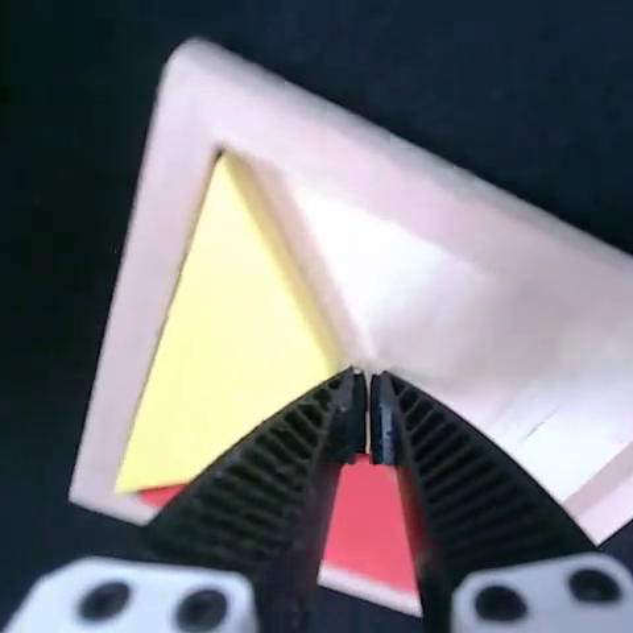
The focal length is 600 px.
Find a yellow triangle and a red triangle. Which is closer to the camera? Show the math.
Yellow triangle: pixel (228, 336), depth ≈ 12.4 cm
Red triangle: pixel (365, 521), depth ≈ 15.4 cm
Depths: 12.4 < 15.4
Closer: yellow triangle
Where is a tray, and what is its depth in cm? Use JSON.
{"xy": [451, 173], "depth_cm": 10.4}
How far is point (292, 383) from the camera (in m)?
0.130
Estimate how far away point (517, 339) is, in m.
0.126
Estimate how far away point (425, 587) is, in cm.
8.8
